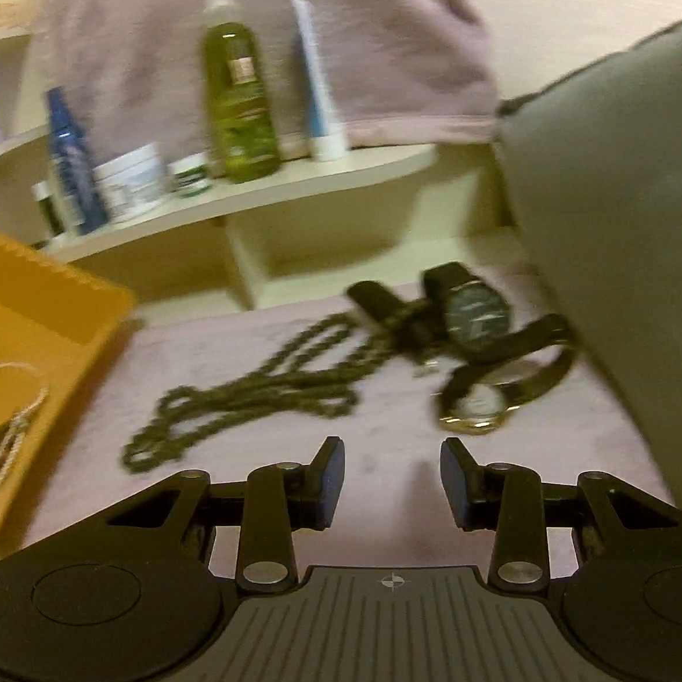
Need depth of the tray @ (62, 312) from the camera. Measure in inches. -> The tray @ (62, 312) appears at a camera distance of 12.4in.
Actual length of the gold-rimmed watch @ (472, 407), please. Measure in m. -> The overall length of the gold-rimmed watch @ (472, 407) works out to 0.079m.
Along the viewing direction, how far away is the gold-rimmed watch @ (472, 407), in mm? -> The camera is separated from the gold-rimmed watch @ (472, 407) by 211mm.
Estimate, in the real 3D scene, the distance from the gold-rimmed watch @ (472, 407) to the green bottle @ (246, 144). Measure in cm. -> The green bottle @ (246, 144) lies at a distance from the gold-rimmed watch @ (472, 407) of about 25.5cm.
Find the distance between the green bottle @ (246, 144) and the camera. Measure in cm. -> The distance between the lens and the green bottle @ (246, 144) is 29.9cm.
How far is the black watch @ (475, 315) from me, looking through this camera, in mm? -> Looking through the camera, the black watch @ (475, 315) is about 246mm away.
